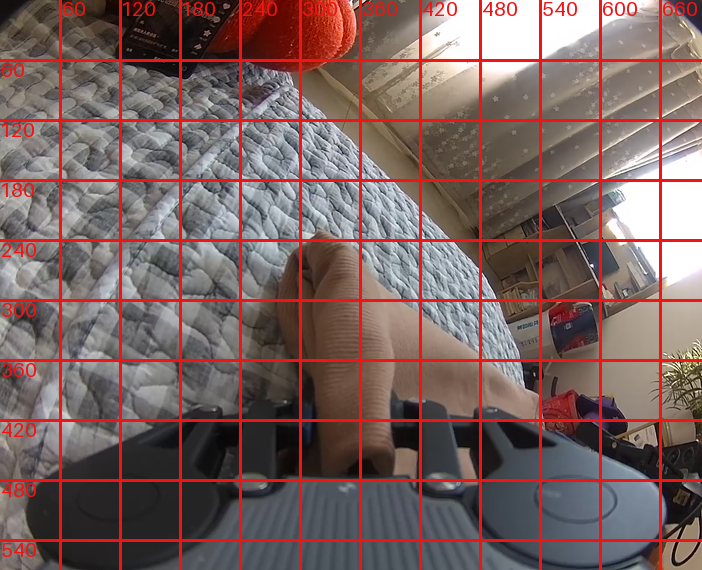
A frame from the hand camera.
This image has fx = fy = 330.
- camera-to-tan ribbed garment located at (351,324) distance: 127 mm
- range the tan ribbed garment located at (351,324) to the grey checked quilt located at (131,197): 132 mm
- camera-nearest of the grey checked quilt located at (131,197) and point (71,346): point (71,346)
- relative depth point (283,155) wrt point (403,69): -1251 mm
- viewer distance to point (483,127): 1672 mm
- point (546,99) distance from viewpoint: 1408 mm
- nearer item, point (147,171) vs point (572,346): point (147,171)
